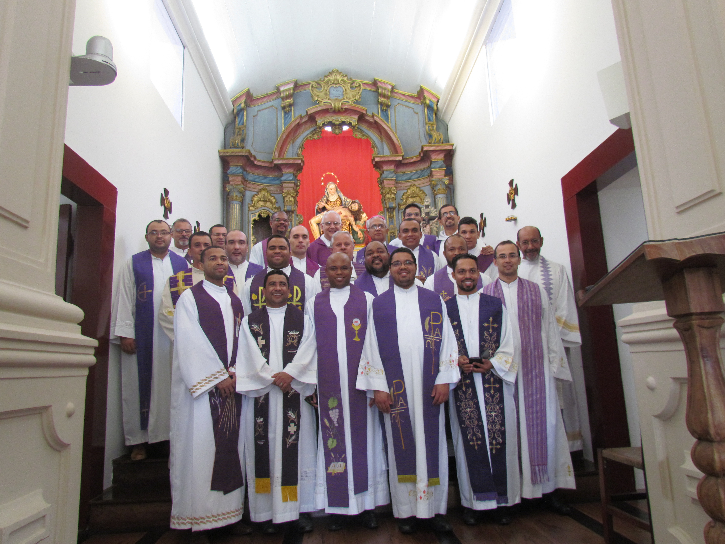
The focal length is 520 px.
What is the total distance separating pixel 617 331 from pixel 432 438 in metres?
2.02

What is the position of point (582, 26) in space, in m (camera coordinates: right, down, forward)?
(1.84, -2.05, 4.32)

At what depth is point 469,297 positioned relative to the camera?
369 cm

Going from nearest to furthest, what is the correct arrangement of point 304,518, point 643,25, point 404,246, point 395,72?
1. point 643,25
2. point 304,518
3. point 404,246
4. point 395,72

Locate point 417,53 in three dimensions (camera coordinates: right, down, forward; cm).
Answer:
(94, -375, 890)

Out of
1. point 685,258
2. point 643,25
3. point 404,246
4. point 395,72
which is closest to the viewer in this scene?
point 685,258

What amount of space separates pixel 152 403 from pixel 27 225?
101 inches

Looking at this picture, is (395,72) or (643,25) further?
(395,72)

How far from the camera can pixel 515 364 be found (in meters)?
3.50

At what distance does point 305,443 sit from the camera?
135 inches

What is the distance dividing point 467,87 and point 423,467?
6.73m

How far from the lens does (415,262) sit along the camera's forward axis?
152 inches

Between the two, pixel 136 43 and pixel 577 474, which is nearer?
pixel 577 474

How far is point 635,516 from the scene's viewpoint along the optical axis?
131 inches

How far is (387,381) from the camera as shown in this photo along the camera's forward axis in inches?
135

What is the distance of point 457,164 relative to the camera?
9.15 meters

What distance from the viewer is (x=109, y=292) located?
4086mm

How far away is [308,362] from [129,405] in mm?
1684

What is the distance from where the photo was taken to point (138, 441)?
4.06 metres

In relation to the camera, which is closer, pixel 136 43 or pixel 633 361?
pixel 633 361

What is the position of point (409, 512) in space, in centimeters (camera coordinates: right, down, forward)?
(29, 148, 319)

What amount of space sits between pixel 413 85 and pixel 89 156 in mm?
7091

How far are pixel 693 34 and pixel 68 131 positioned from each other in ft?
12.3
